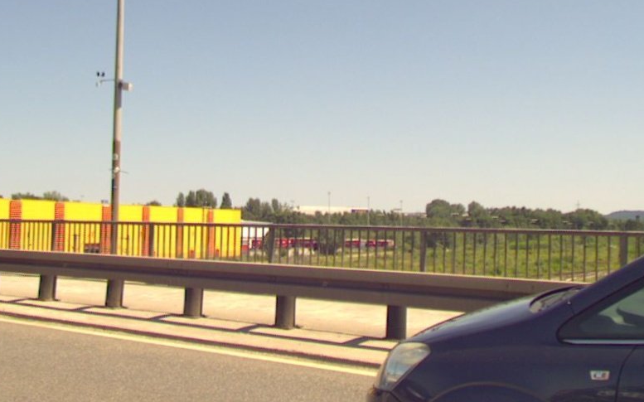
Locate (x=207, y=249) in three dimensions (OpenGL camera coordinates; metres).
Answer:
(-1.79, -0.73, -12.72)

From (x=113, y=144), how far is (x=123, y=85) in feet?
3.39

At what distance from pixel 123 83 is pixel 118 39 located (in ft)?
2.50

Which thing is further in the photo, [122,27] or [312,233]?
[122,27]

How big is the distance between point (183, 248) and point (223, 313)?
3.49 meters

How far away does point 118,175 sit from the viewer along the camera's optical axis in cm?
1447

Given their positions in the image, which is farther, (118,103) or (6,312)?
(118,103)

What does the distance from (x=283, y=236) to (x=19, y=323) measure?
13.2 feet

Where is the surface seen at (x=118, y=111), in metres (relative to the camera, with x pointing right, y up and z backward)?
(-3.63, 1.55, -14.42)

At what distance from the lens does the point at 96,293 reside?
39.9ft

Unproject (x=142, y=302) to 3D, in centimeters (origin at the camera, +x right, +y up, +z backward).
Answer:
(-242, -132, -1096)

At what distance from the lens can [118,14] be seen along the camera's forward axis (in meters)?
14.5

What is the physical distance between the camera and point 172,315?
9564 millimetres

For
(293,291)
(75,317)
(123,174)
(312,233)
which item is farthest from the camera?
(123,174)

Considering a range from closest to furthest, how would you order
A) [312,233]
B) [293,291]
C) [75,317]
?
[293,291]
[75,317]
[312,233]

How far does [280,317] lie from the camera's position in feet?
31.2

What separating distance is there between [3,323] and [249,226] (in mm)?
3995

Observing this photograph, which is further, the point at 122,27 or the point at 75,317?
the point at 122,27

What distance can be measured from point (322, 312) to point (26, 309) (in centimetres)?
371

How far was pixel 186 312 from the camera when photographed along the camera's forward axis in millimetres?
9326

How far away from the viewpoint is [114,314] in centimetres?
970

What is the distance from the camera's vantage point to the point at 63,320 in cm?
938

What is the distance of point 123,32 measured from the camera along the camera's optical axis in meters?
14.5
